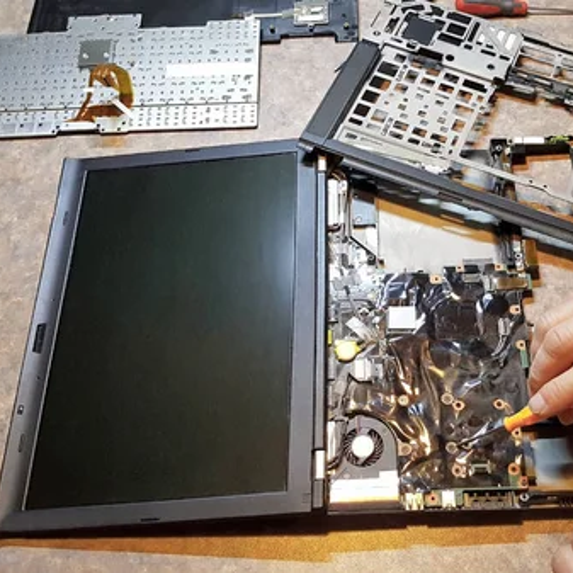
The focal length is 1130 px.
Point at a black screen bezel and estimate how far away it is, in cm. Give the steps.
Position in the image: (46, 340)
Opposite edges: (70, 527), (291, 140)
Apparent size = sqrt((291 - 70)^2 + (527 - 140)^2) = 446 px
True size ≈ 35.6 cm
Distance from the camera = focal length * true size / apparent size = 1130 * 35.6 / 446 = 90.2 cm
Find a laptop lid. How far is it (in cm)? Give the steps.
Position in the image: (169, 346)
Opposite edges: (104, 526), (243, 145)
Apparent size = sqrt((243 - 104)^2 + (526 - 145)^2) = 406 px
True size ≈ 33.1 cm
Distance from the camera = focal length * true size / apparent size = 1130 * 33.1 / 406 = 92.1 cm
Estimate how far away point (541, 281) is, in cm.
96.2
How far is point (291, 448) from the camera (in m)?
0.866
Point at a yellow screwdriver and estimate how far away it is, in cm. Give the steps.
Position in the image: (500, 429)
Opposite edges: (459, 446), (534, 414)
Apparent size = sqrt((534 - 459)^2 + (446 - 414)^2) = 82 px
True size ≈ 6.3 cm
Distance from the camera = focal length * true size / apparent size = 1130 * 6.3 / 82 = 86.8 cm
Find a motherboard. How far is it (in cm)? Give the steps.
Position in the image: (419, 373)
Opposite edges: (340, 179), (446, 505)
Apparent size = sqrt((446 - 340)^2 + (505 - 179)^2) = 343 px
True size ≈ 27.5 cm
Distance from the camera = focal length * true size / apparent size = 1130 * 27.5 / 343 = 90.6 cm
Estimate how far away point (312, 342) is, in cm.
90.6
